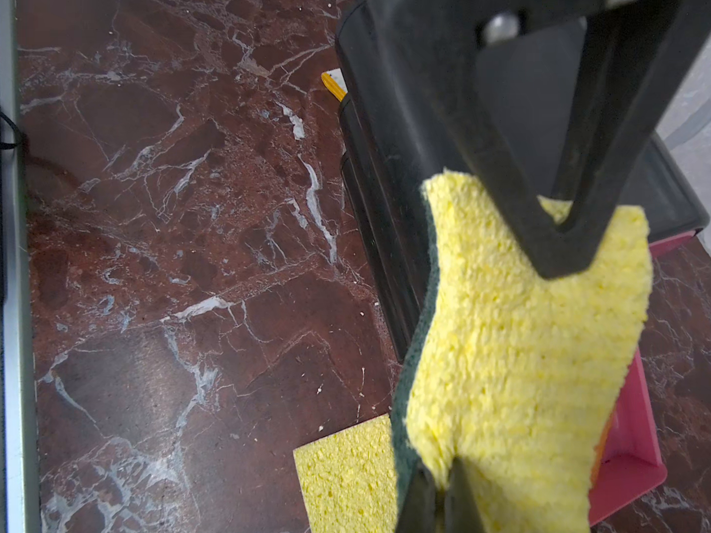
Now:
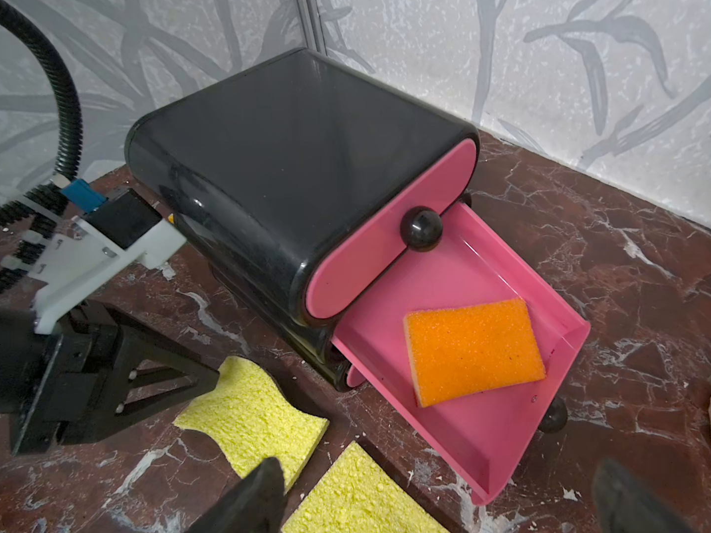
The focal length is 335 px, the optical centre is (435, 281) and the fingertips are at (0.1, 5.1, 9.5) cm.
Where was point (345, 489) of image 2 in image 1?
[360, 453]
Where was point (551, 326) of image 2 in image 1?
[620, 434]
